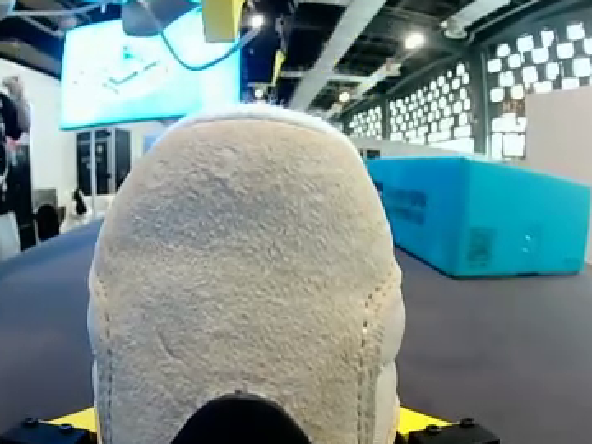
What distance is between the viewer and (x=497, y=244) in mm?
384

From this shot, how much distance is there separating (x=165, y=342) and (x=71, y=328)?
219 millimetres

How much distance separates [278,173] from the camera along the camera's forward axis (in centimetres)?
7.1

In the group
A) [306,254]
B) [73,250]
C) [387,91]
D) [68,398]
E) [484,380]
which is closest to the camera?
[306,254]

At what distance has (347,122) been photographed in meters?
6.836

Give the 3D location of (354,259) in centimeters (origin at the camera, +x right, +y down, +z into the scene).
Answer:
(1.2, 0.8, 7.2)

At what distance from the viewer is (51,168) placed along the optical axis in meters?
3.653

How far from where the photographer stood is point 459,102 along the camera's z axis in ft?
18.683

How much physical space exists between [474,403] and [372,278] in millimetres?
143

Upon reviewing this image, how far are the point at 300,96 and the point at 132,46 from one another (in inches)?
218.66

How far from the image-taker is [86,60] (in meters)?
1.555

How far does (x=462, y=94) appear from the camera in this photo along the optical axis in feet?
18.329

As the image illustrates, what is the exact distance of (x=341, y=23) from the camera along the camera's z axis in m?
4.953

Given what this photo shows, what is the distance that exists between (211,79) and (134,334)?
1.846 metres

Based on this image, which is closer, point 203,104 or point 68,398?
point 68,398

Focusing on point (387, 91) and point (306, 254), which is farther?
point (387, 91)

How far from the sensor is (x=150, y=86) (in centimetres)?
164.6

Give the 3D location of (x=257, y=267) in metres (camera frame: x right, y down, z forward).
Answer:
(-0.007, 0.009, 0.066)

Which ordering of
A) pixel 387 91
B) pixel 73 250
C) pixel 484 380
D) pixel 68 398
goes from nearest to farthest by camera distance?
pixel 68 398 < pixel 484 380 < pixel 73 250 < pixel 387 91

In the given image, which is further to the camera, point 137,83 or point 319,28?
point 319,28

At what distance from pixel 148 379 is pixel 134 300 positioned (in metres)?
0.017

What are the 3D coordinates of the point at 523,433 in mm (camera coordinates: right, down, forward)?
(121, 98, 123)

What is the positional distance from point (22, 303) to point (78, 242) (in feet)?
1.018
